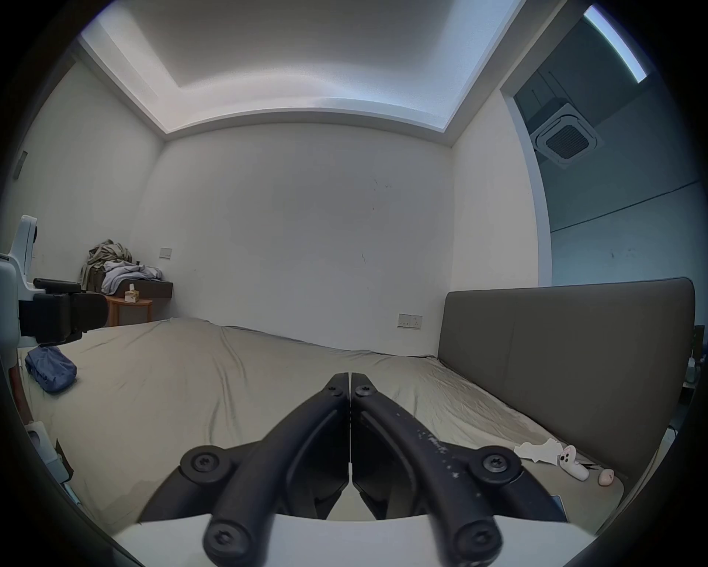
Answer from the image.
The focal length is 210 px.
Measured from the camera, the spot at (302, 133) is 1.52 m away.
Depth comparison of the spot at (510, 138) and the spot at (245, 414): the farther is the spot at (510, 138).
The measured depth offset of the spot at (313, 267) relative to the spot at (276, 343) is 0.20 m.
